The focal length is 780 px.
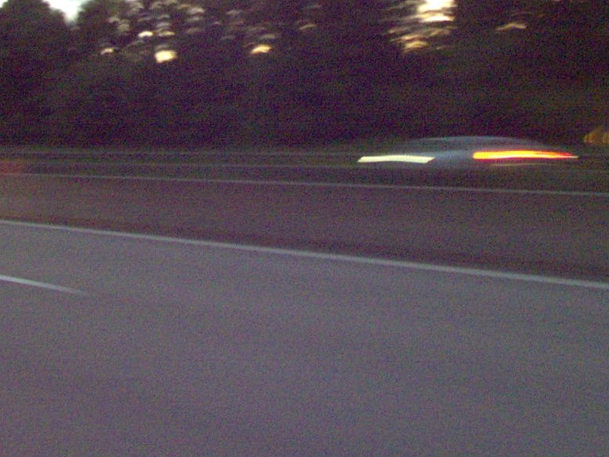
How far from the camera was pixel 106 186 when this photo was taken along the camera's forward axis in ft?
44.9

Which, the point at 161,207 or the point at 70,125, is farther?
the point at 70,125

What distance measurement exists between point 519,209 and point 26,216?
9.71 meters

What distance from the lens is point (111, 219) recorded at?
1345 cm

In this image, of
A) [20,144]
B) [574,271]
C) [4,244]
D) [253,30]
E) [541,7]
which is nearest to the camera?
[574,271]

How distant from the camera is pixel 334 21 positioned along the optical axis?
41596 millimetres

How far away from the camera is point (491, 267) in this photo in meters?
9.28

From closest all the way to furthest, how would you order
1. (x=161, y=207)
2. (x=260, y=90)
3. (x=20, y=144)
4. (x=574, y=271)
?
1. (x=574, y=271)
2. (x=161, y=207)
3. (x=260, y=90)
4. (x=20, y=144)

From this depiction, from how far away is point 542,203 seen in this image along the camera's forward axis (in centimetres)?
923

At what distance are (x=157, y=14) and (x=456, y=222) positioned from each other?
51.8 meters

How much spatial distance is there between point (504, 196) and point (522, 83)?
27.3 metres

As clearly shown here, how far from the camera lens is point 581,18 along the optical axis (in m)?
35.8

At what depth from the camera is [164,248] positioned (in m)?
11.1

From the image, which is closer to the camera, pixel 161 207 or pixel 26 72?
pixel 161 207

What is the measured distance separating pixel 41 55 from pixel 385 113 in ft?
106

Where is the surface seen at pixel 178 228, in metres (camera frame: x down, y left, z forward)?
(-0.01, 2.04, 12.42)

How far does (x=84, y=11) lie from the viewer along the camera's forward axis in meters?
61.8

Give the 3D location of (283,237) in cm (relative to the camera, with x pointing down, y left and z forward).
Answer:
(11, 32, 1121)

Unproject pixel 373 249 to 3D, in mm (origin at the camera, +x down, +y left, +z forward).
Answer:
(254, -883, 10354)

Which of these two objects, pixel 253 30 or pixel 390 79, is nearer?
pixel 390 79

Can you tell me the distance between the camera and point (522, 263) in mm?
9279

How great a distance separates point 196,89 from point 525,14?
20034 millimetres

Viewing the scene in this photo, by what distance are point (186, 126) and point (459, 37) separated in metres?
17.5
